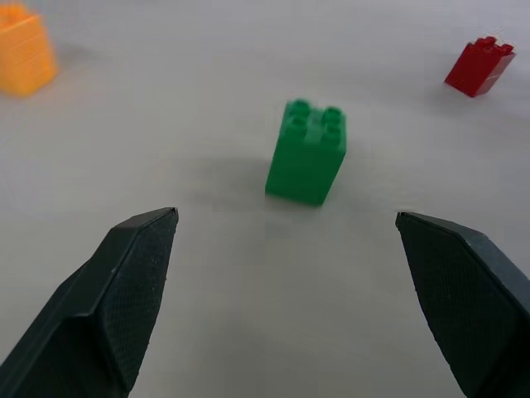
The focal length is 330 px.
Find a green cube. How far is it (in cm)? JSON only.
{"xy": [306, 152], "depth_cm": 14.3}
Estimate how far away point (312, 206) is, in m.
0.161
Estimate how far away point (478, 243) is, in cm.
7.1
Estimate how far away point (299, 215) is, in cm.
15.5
